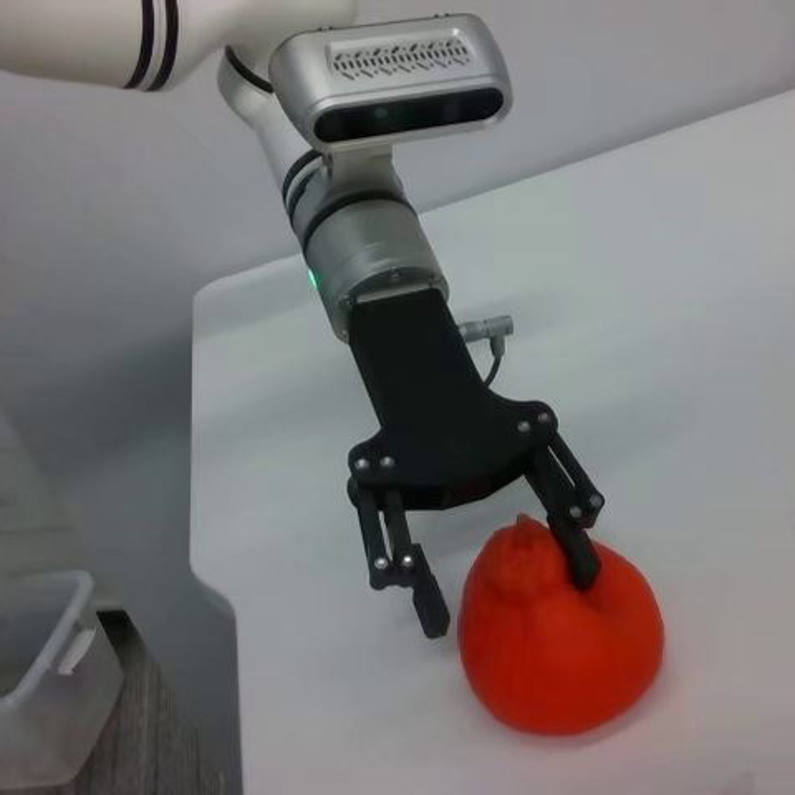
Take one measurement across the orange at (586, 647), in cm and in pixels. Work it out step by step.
Physical size ≈ 8.0 cm
Edge pixels: (463, 600), (656, 674)
Size in pixels = √((656 − 463)² + (674 − 600)²) = 207 px
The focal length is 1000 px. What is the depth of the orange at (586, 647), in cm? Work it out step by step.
Depth = focal length × physical size ÷ size in pixels = 1000 × 8.0 ÷ 207 = 38.6 cm
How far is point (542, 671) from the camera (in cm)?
37.6
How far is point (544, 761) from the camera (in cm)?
39.0
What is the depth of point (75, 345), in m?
0.89
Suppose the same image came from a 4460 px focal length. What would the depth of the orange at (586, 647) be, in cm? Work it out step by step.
Depth = focal length × physical size ÷ size in pixels = 4460 × 8.0 ÷ 207 = 172.4 cm
